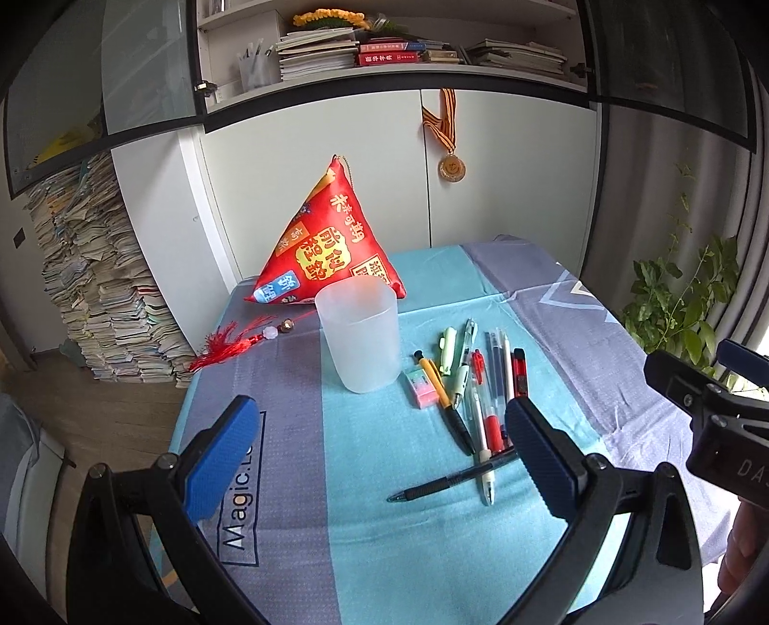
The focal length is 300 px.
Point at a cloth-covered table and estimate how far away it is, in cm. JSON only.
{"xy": [336, 538], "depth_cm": 17.5}
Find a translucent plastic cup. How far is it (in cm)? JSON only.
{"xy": [361, 336], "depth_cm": 24.5}
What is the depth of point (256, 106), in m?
0.50
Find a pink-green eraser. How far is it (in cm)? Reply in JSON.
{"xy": [423, 384], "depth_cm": 28.2}
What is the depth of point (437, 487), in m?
0.20
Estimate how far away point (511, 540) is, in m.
0.16
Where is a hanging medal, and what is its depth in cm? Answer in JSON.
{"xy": [451, 166], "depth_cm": 61.1}
